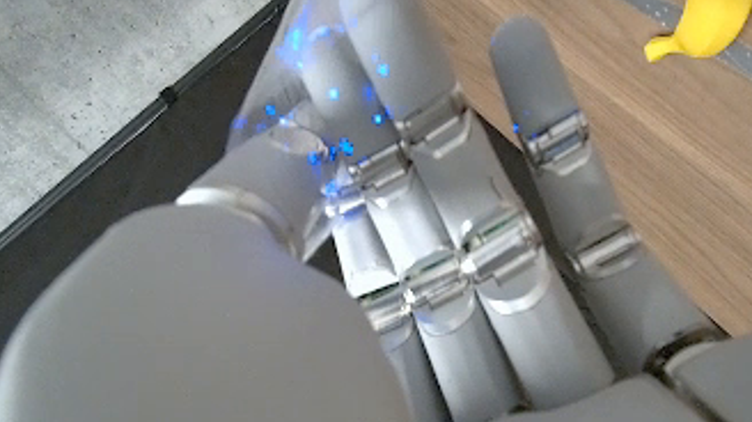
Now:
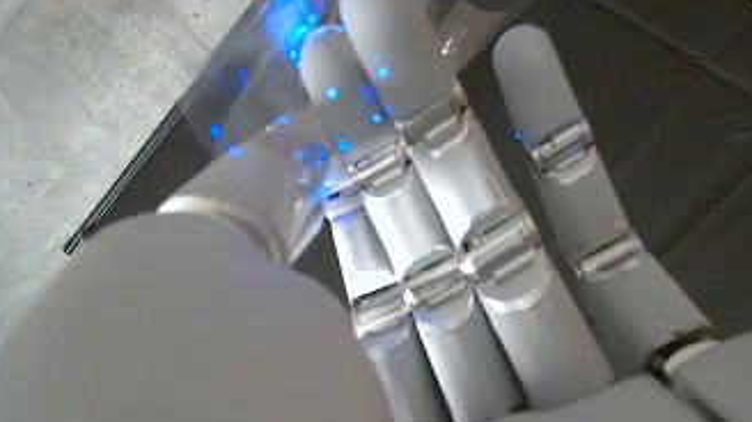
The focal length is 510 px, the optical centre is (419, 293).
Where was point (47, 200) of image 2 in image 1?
out of view
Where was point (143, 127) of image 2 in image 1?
out of view
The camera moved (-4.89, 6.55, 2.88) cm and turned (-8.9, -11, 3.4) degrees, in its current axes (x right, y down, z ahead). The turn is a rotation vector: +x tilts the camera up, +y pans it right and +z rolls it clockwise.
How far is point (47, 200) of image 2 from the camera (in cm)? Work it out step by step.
Match in image 1: out of view, so can't triangulate
Estimated depth ≈ 101.2 cm
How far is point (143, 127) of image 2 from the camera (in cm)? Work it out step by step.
Match in image 1: out of view, so can't triangulate
Estimated depth ≈ 102.2 cm
